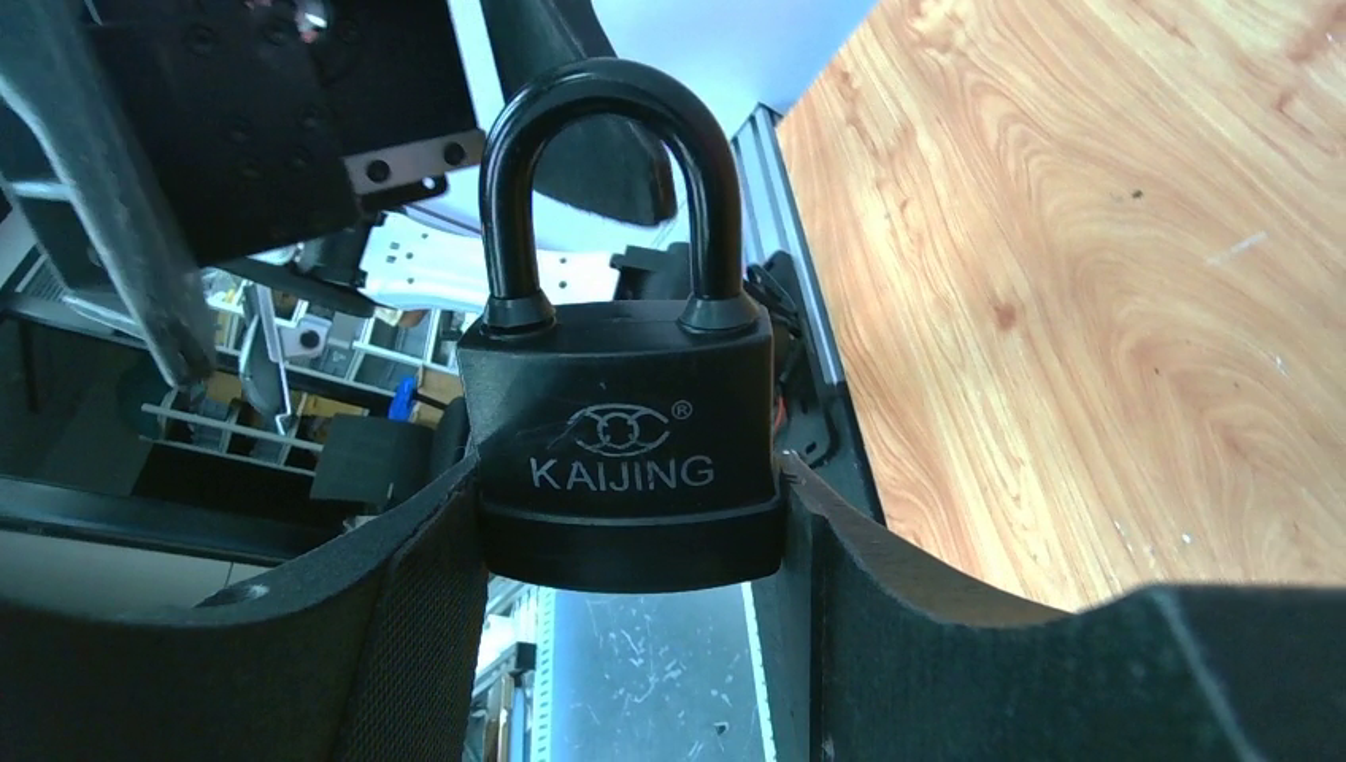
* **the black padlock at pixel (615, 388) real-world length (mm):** 83
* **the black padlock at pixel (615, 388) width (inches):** 2.0
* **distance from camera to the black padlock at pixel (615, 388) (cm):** 10.8
